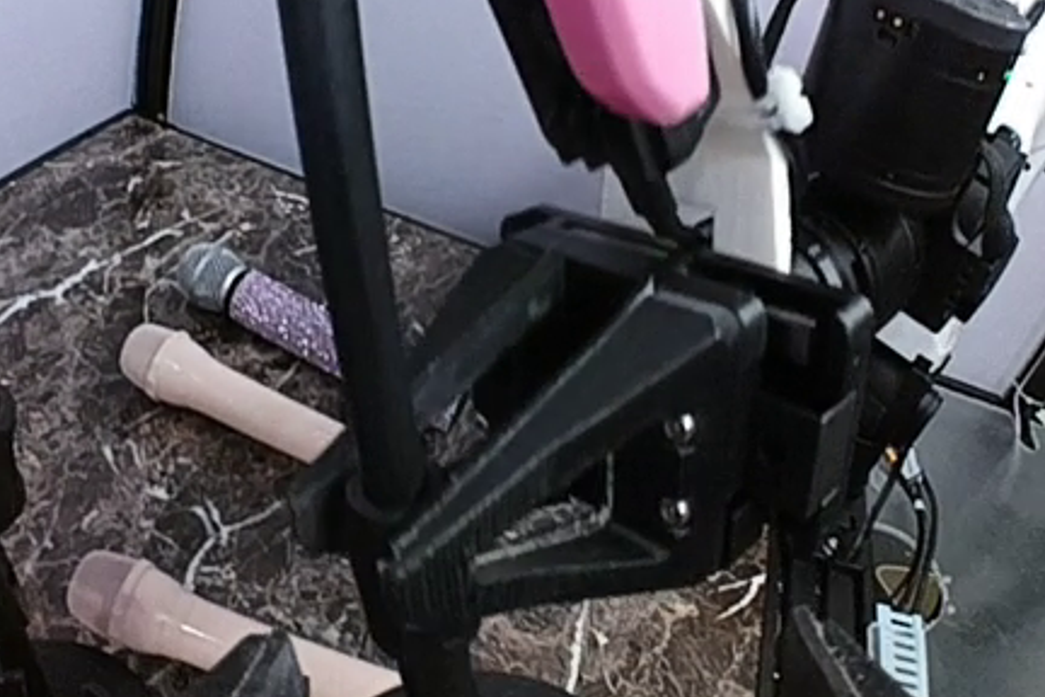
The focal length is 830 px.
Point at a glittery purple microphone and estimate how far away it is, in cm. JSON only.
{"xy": [216, 279], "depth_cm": 57.4}
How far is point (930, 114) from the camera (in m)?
0.20
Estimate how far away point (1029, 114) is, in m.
0.30
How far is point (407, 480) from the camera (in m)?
0.14
